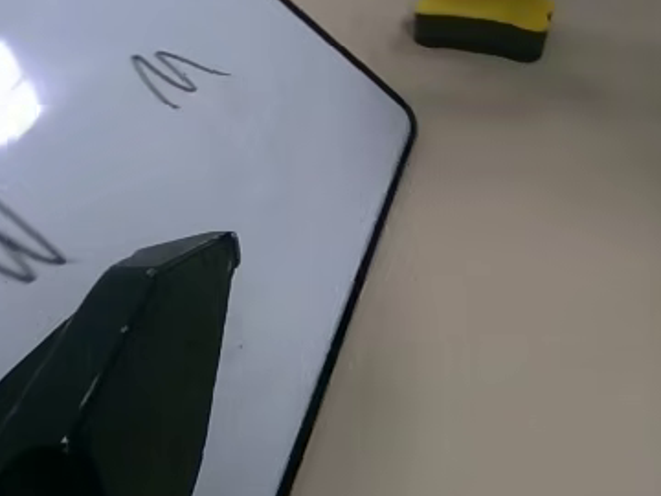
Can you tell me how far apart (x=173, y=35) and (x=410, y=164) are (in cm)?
11.2

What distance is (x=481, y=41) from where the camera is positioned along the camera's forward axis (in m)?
0.35

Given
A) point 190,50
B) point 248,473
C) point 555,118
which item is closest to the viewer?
point 248,473

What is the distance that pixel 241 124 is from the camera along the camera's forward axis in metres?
0.26

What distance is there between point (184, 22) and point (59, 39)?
0.05 metres

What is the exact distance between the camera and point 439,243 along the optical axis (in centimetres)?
28.4

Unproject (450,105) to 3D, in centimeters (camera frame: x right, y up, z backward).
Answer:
(5.6, 6.7, -33.3)

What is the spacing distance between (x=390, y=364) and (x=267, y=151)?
8.5 cm

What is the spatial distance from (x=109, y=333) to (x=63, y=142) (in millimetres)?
159

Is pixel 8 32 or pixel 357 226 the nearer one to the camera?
pixel 8 32

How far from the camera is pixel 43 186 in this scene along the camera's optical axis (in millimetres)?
207

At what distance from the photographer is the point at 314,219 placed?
10.19 inches

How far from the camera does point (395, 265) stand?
0.910 ft

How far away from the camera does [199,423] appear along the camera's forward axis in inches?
3.60

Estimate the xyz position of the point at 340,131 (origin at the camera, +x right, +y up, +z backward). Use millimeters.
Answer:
(4, 45, -282)

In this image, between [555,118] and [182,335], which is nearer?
[182,335]

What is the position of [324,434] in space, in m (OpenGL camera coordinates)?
(-0.002, -0.059, -0.238)

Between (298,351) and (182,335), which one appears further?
(298,351)

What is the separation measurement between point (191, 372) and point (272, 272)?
153 mm

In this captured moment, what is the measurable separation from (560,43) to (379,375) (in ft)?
0.69

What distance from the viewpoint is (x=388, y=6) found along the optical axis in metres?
0.39

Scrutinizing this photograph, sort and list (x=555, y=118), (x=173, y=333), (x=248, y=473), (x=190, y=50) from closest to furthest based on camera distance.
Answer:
1. (x=173, y=333)
2. (x=248, y=473)
3. (x=190, y=50)
4. (x=555, y=118)

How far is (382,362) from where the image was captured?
25.2 centimetres
